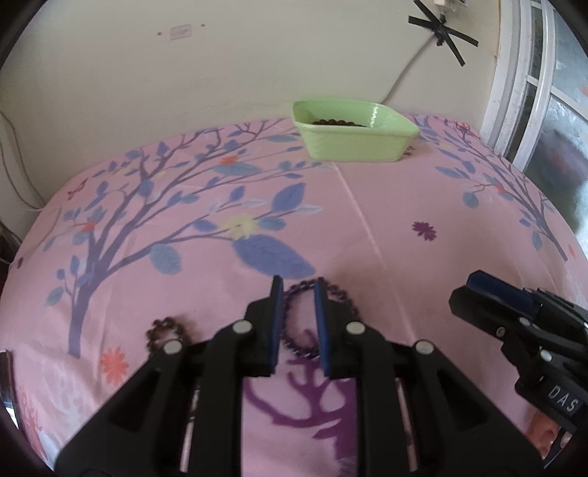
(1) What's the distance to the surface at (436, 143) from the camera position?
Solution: It's roughly 35.2cm from the lens.
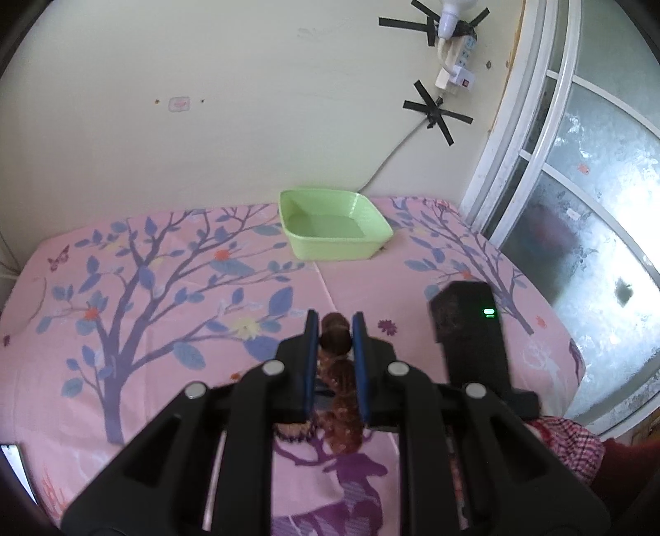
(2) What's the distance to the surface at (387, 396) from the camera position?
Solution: It's roughly 7.1cm from the lens.
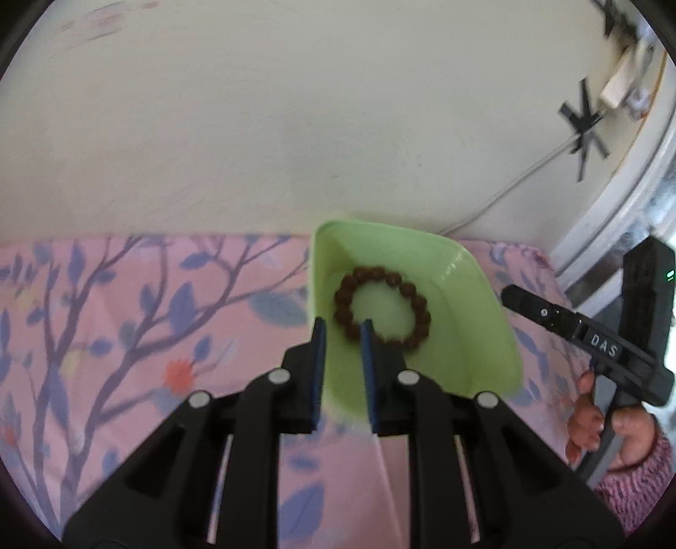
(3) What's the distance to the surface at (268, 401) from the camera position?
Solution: It's roughly 6.6cm from the lens.
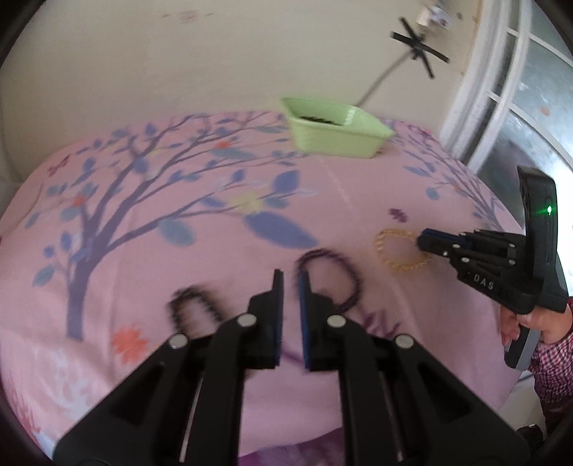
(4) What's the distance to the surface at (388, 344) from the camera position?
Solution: It's roughly 6.6cm from the lens.
